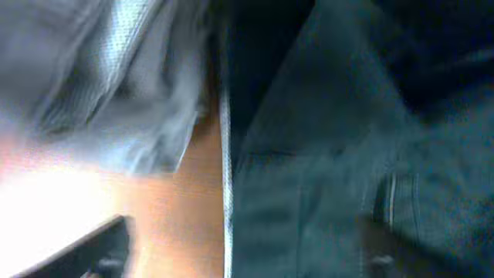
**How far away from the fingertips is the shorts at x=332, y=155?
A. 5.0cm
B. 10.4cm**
B

